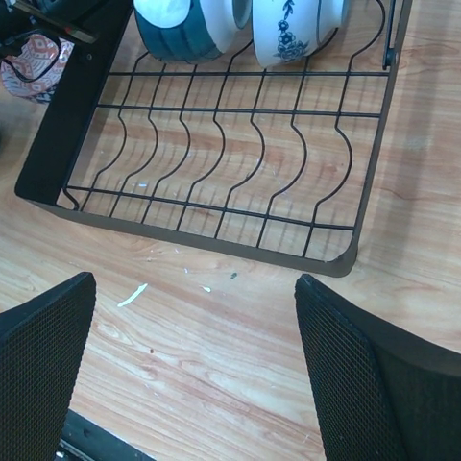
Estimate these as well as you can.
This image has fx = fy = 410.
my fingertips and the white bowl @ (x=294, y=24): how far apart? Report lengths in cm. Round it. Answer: 23 cm.
